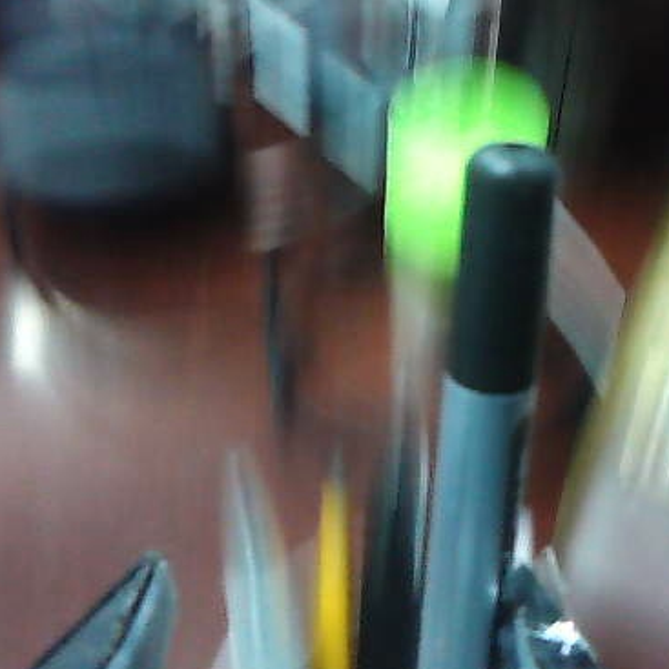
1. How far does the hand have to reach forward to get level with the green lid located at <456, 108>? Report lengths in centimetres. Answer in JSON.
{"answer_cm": 20.2}
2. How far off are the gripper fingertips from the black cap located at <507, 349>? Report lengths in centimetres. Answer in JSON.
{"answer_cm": 3.9}
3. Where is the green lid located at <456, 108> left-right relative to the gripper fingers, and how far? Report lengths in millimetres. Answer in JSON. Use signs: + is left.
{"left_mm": -20}
